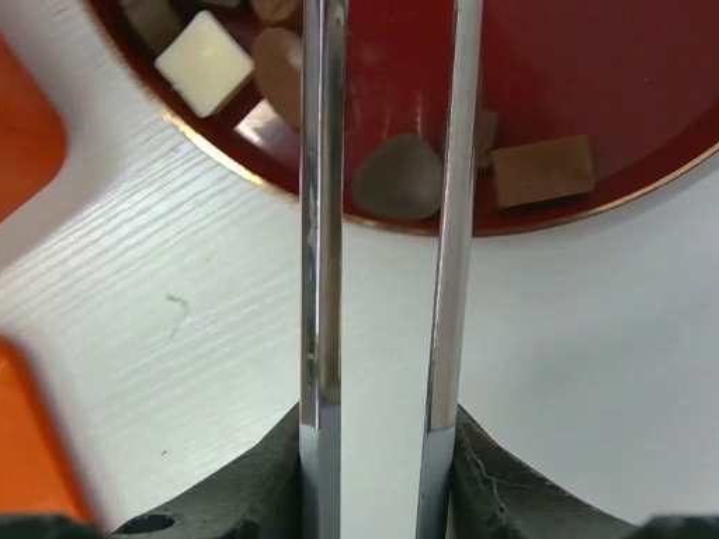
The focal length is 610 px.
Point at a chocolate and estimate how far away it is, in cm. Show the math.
Location: (541, 169)
Opposite edges: (495, 180), (591, 162)
Apparent span = √((591 - 495)² + (180 - 162)²) = 98 px
True span ≈ 3.6 cm
Distance from the camera = focal length · true span / apparent span = 610 · 3.6 / 98 = 22.4 cm
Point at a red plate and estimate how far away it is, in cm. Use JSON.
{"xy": [652, 76], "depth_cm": 23.2}
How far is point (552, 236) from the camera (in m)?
0.25
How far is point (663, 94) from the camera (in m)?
0.23
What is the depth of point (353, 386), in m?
0.26
